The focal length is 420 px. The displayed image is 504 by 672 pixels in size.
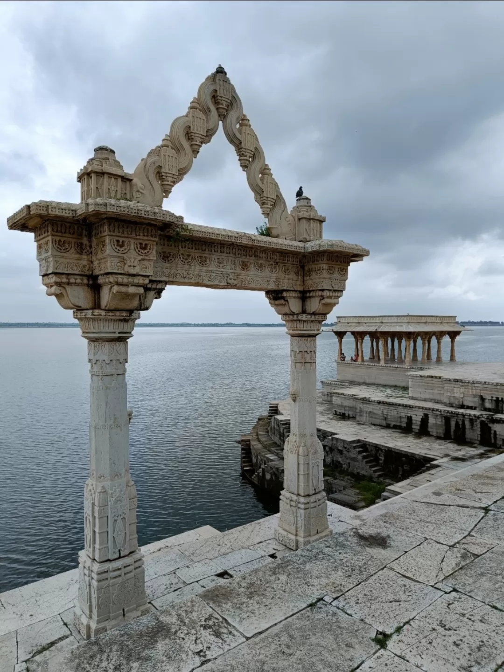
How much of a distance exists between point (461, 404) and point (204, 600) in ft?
47.8

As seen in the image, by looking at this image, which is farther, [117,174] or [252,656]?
[117,174]

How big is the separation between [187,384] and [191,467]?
2509 cm

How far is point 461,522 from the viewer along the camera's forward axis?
19.2ft

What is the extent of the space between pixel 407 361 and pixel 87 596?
22.4 meters

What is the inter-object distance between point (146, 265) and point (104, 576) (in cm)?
345

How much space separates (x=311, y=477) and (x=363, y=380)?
63.7 feet

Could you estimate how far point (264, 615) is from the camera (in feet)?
12.5

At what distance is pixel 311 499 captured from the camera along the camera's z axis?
6.37 metres

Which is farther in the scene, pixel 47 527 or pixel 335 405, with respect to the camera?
pixel 335 405

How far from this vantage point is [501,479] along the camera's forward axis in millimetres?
7863

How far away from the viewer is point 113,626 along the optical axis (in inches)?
183

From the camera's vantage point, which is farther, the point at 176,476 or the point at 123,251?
the point at 176,476

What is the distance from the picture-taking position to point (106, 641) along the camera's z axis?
11.2ft

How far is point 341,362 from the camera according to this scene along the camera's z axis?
26.3 m

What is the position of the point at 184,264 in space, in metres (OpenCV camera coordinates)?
(-0.84, -0.88, 5.19)

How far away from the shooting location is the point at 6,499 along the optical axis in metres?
14.5

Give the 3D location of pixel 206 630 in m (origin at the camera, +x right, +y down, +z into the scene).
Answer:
(-0.39, 2.52, 3.60)

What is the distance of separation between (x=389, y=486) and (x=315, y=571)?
8.47 m

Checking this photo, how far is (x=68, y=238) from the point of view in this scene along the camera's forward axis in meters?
4.47

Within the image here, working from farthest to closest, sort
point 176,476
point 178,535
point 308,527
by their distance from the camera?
1. point 176,476
2. point 178,535
3. point 308,527

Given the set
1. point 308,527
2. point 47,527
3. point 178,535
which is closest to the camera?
point 308,527

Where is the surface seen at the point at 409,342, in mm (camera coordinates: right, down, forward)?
(8945, 383, 23828)
